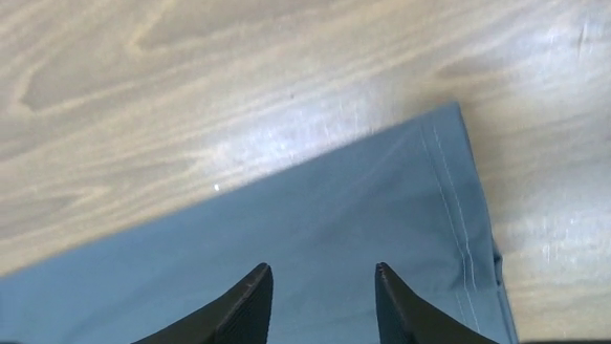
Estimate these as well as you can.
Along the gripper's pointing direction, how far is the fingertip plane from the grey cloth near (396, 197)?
Around 2.6 in.
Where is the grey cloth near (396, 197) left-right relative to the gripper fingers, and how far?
1.5 in right.
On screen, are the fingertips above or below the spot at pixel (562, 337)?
Above.
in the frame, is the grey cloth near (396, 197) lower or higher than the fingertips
Higher.
